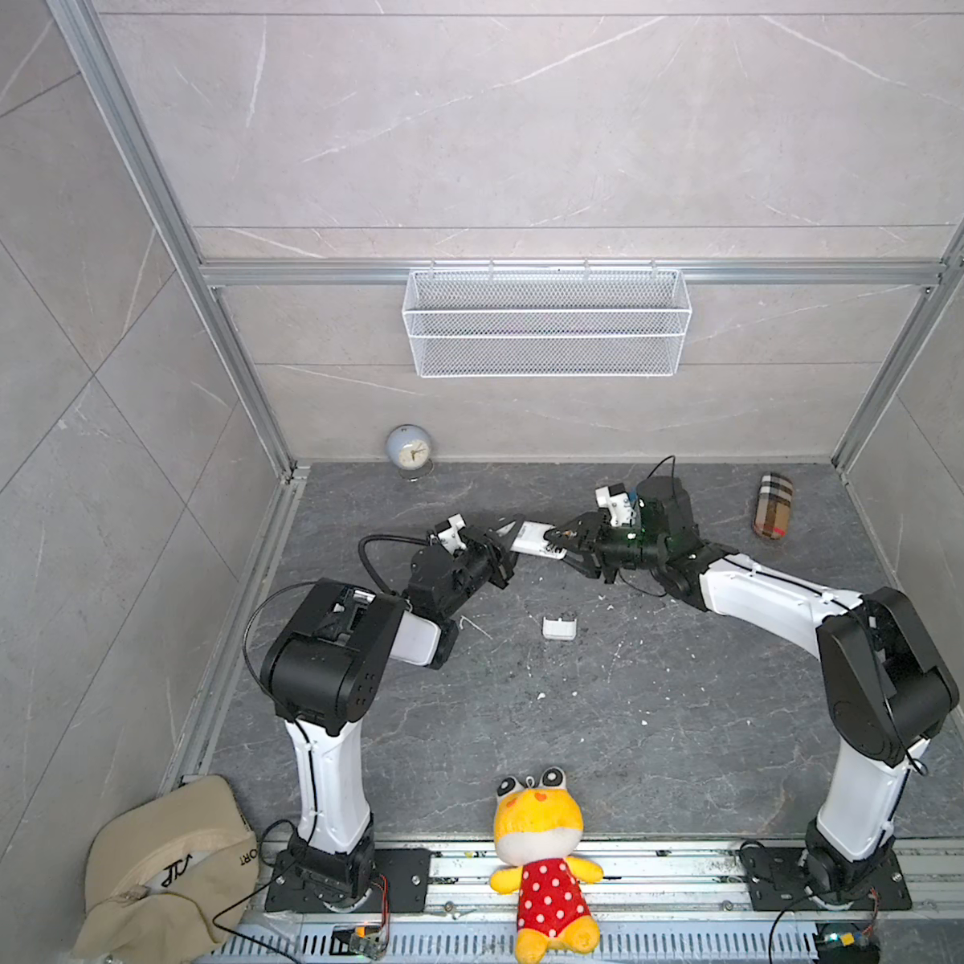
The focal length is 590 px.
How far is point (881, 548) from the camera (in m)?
1.151
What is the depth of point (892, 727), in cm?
49.0
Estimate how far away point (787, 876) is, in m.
0.749
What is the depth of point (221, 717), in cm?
90.1
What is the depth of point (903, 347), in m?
1.036
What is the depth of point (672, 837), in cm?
79.3
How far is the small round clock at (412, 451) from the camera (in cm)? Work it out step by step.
Opposite edges: (395, 426), (428, 476)
Actual span ~ 12.0 cm
Span in the image = sqrt((428 - 395)**2 + (476 - 426)**2) = 60 px
Distance from the camera = focal length * actual span / span in the image = 590 * 12.0 / 60 = 118.0 cm
